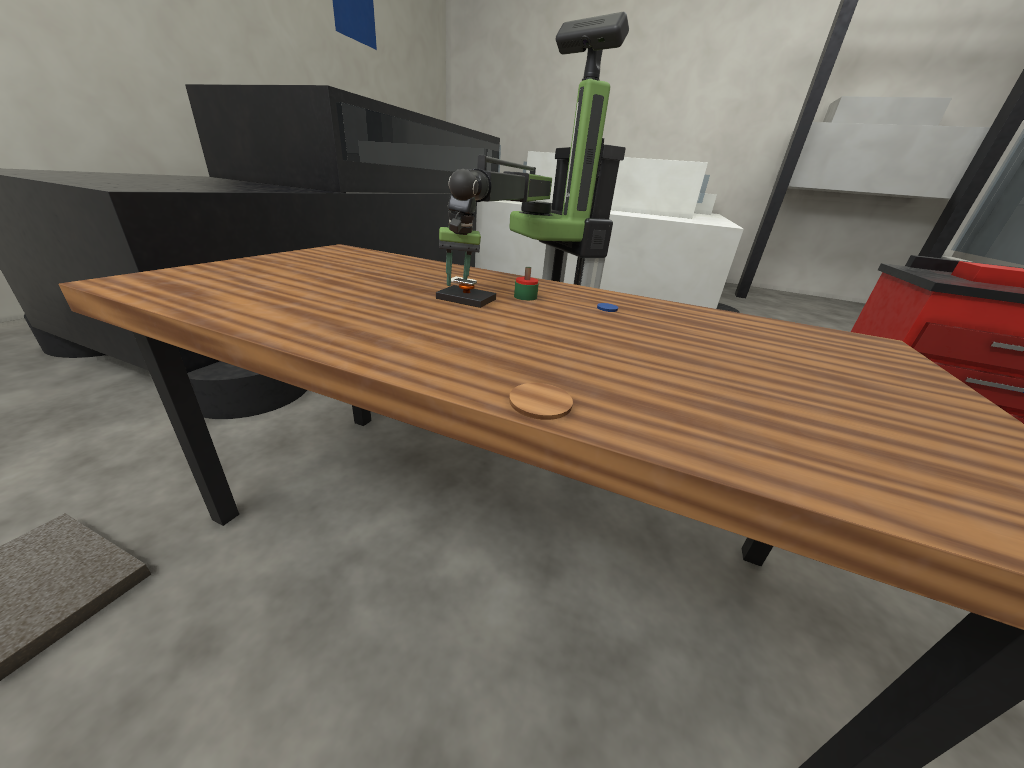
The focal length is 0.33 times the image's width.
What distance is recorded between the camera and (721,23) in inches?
189.06

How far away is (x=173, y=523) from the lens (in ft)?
4.371

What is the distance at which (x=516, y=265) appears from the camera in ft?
13.274

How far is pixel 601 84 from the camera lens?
1.434 m

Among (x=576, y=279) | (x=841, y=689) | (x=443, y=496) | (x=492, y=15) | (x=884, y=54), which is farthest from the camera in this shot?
(x=492, y=15)

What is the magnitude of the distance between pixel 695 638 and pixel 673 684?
16.5 cm

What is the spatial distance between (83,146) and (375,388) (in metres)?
4.054

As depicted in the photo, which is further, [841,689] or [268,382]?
[268,382]

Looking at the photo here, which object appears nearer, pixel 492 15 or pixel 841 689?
pixel 841 689

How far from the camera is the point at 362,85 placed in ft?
15.936

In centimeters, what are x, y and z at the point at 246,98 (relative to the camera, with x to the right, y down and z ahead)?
(-169.1, -181.8, 240.4)

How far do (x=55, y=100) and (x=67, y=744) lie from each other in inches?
155.87

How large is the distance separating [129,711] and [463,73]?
7.882 m

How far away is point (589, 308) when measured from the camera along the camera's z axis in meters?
1.085

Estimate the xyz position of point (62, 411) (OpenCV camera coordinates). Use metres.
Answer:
(-2.183, 0.134, 1.833)

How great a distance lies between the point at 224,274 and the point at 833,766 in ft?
5.958

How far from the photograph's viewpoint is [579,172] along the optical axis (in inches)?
61.34

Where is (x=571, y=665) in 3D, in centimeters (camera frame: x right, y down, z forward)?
(16.3, 77.3, 103.7)

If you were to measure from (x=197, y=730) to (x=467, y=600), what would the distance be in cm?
66.8

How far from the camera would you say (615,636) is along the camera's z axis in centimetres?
111.3

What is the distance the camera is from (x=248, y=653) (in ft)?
3.287

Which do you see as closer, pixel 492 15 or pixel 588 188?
pixel 588 188

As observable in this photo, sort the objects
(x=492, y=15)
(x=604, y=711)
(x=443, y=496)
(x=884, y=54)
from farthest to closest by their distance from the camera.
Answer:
(x=492, y=15)
(x=884, y=54)
(x=443, y=496)
(x=604, y=711)
